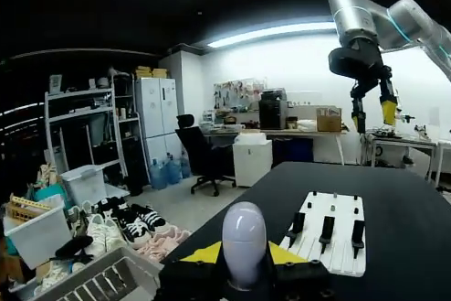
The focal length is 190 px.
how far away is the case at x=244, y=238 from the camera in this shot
Estimated at 9.0 centimeters.
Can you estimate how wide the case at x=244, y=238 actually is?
2.3 centimeters
